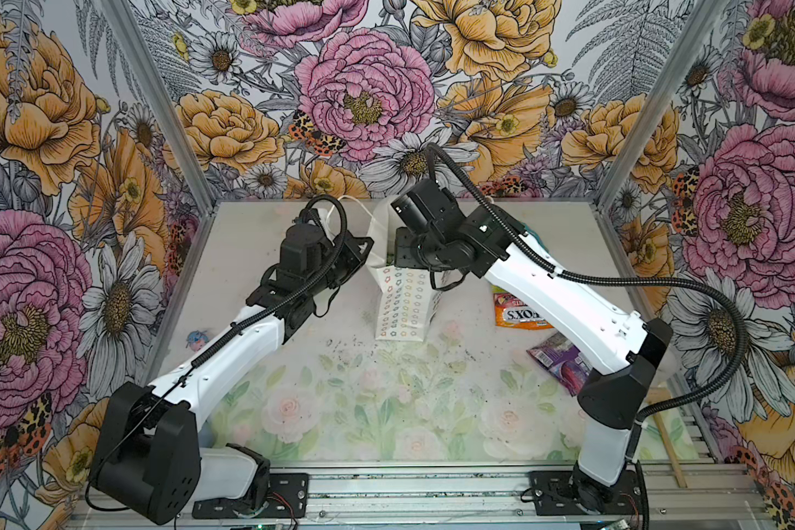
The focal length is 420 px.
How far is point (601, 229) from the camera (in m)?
1.195
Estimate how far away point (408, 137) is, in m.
1.105
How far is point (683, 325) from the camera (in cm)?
95.1
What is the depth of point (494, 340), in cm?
96.7
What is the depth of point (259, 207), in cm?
124.9
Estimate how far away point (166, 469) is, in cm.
40.9
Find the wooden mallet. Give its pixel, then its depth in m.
(667, 442), 0.810 m
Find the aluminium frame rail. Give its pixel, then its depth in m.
(683, 494), 0.767 m
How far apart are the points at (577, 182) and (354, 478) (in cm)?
99.5
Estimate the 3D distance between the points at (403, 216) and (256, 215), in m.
0.799
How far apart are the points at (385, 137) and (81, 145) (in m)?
0.660
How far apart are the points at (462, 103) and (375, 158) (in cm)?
27.7
